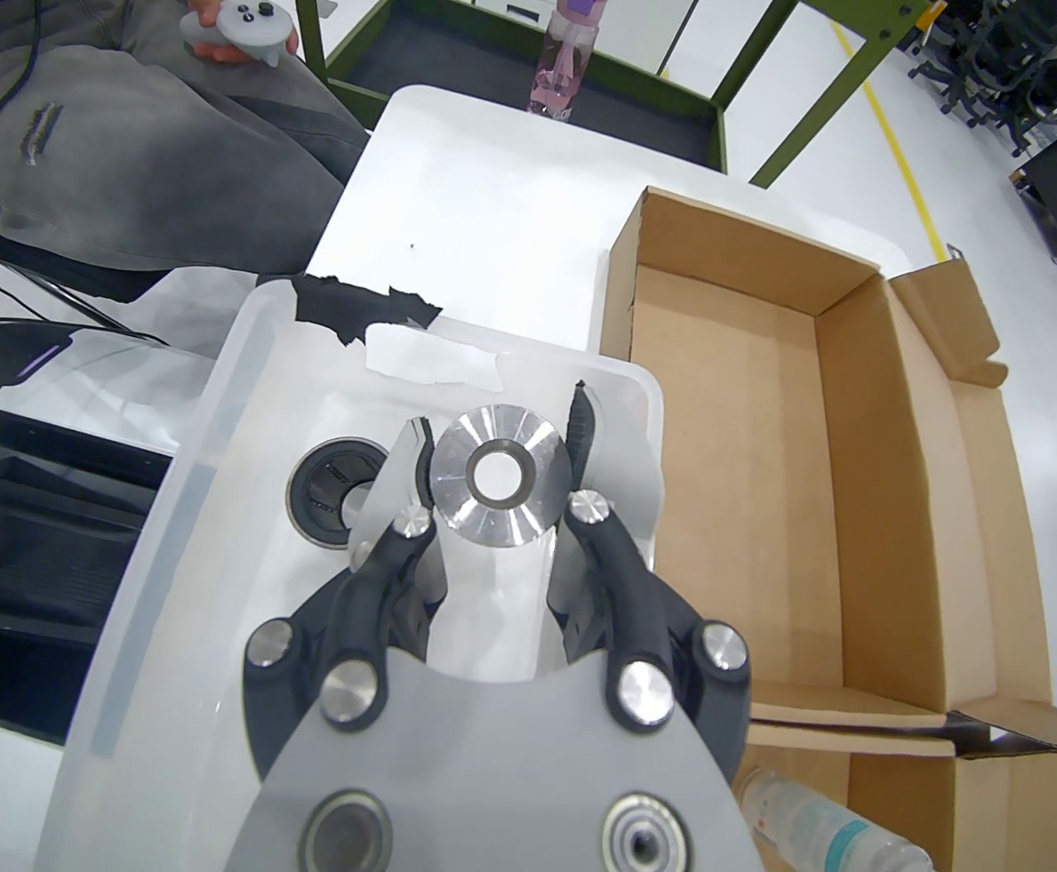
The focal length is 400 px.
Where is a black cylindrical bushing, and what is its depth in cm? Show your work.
Position in the image: (331, 493)
Opposite edges: (306, 537), (352, 437)
Size in the image = sqrt((352 - 306)^2 + (537 - 437)^2) = 110 px
Actual size ≈ 4.9 cm
Distance from the camera = focal length * actual size / size in the image = 400 * 4.9 / 110 = 17.8 cm
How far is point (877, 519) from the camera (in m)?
0.26
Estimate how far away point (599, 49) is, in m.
1.38
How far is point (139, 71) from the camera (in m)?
0.33
